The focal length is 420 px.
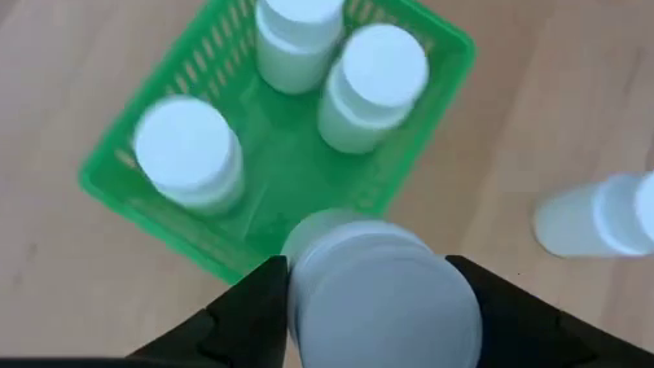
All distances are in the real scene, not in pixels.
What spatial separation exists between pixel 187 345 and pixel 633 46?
34.1 centimetres

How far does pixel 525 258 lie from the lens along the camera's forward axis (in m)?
0.25

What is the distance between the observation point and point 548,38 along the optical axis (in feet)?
0.91

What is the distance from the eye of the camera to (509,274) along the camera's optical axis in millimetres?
244

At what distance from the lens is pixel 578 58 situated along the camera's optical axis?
27.9 centimetres

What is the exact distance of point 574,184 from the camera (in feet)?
0.86

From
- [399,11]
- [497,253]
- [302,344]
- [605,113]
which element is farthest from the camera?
[605,113]

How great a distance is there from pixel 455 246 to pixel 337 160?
0.276 ft

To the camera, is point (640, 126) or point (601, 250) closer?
point (601, 250)

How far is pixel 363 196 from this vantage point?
23.5 centimetres

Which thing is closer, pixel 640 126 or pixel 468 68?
pixel 468 68

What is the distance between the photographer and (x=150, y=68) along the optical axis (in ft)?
0.77

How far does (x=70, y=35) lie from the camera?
23.0 cm

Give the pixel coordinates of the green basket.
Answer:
(150, 191)

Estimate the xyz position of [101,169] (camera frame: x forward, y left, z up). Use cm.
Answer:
(16.6, 9.1, 0.6)

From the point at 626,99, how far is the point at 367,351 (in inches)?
11.40

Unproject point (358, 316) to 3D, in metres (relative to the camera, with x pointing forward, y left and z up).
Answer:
(0.076, -0.006, -0.024)

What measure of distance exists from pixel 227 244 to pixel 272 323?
14.3 centimetres
